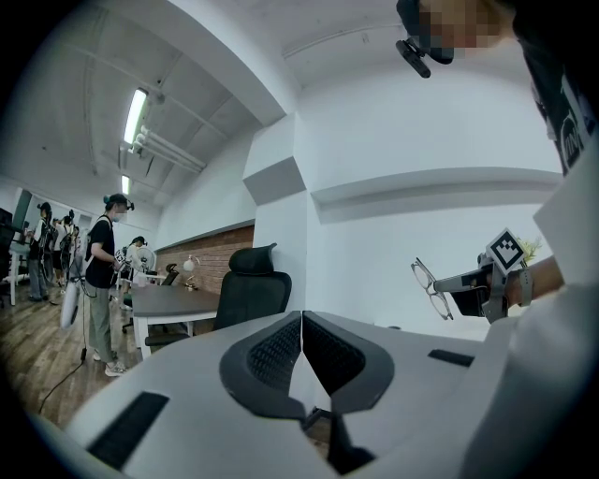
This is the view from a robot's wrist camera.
Q1. Depth check: which is nearer the camera, point (250, 179) or point (213, 156)?
A1. point (250, 179)

Q2. Give me the depth of point (317, 158). Report lengths in cm.
A2. 84.3 cm

Q3. What's the z-distance of point (424, 305) from the camera, in cm?
A3. 52.6 cm

Q4. Point (221, 209) or point (197, 158), which one's closer?
A4. point (221, 209)

Q5. Compute the depth of point (372, 224) in camera coordinates. Report lengths in cm.
A5. 74.0 cm

Q6. Give me the direct distance from point (424, 305) to point (197, 158). Report lengths in cm.
A6. 345.0 cm

